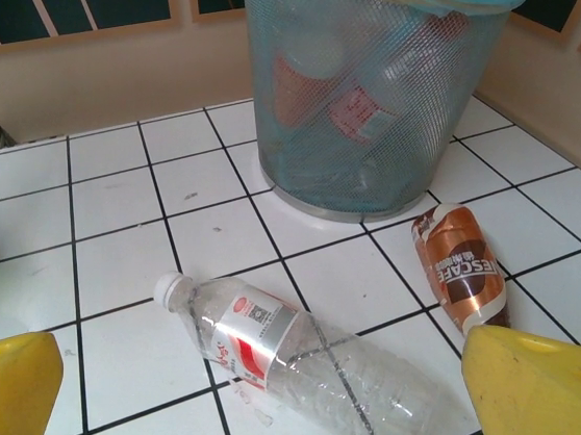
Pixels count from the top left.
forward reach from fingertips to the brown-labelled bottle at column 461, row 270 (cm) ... 21.0
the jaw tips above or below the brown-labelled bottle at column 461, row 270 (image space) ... below
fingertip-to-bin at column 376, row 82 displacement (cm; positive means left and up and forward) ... [-9.4, +1.2, +25.8]
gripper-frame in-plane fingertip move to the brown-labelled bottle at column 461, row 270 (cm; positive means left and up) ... [-17.2, -13.1]
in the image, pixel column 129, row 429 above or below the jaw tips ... below
